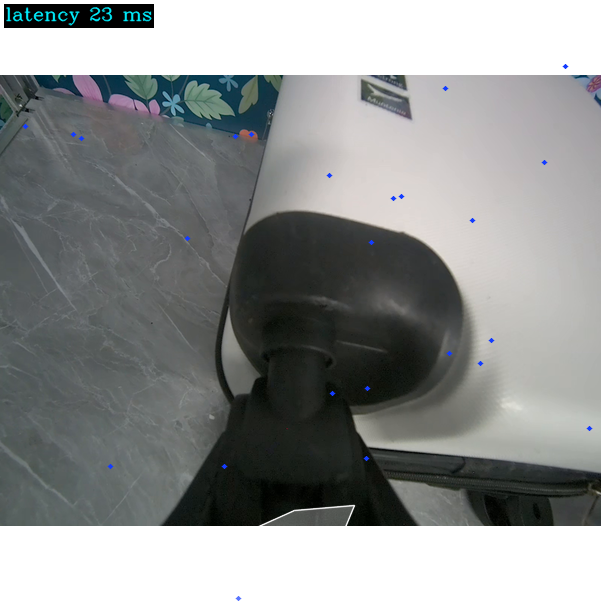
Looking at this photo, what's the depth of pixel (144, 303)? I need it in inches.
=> 10.8 in.
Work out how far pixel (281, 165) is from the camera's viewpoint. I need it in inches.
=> 4.3 in.
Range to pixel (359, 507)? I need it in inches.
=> 2.3 in.
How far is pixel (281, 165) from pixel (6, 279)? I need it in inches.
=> 13.0 in.
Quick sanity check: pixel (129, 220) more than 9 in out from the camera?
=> Yes.
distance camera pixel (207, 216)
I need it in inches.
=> 13.4 in.
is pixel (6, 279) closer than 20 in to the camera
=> Yes.
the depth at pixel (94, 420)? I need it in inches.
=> 8.8 in.
